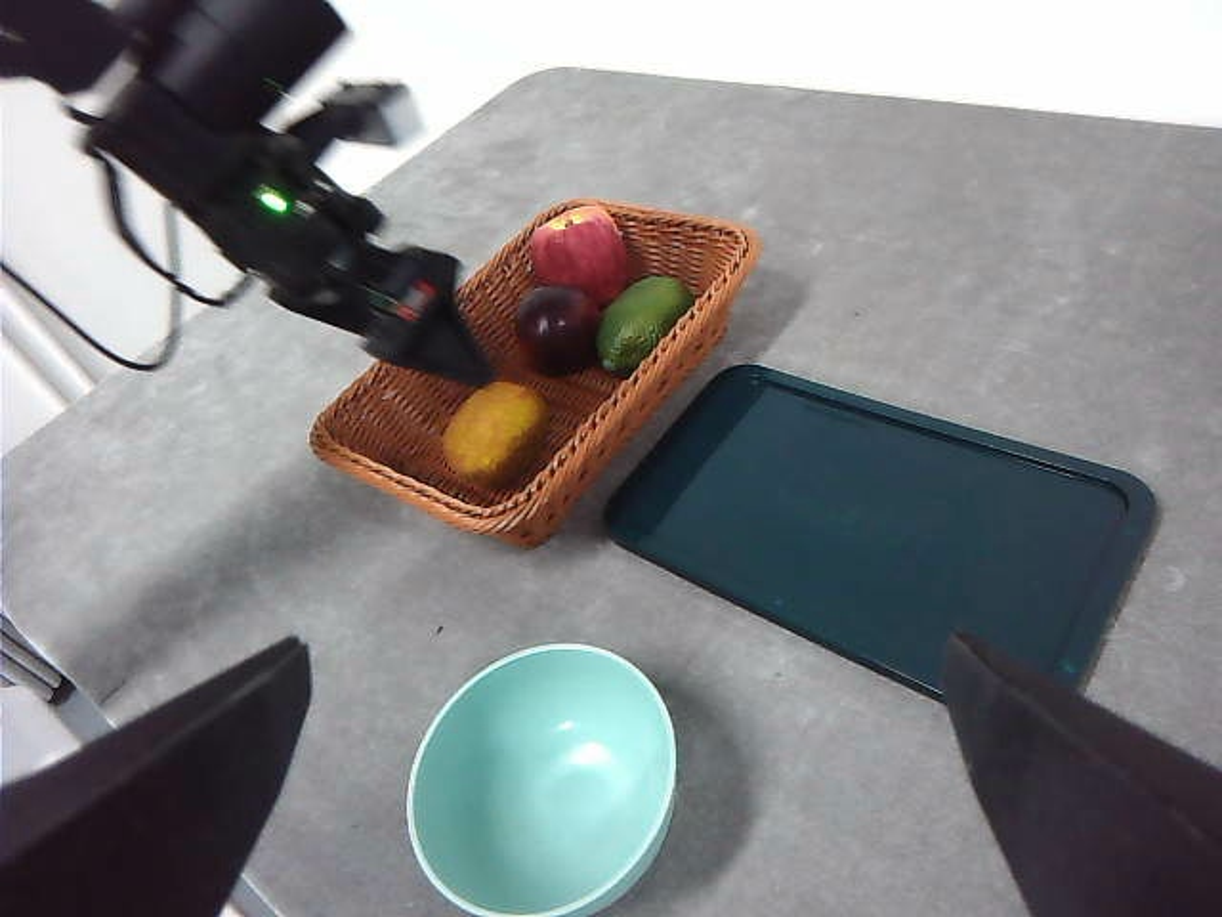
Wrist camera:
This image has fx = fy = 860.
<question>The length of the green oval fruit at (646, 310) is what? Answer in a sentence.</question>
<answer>The overall length of the green oval fruit at (646, 310) works out to 7.4 cm.</answer>
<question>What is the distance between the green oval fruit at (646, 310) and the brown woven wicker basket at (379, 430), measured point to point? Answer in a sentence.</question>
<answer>The straight-line distance between the green oval fruit at (646, 310) and the brown woven wicker basket at (379, 430) is 20.0 cm.</answer>
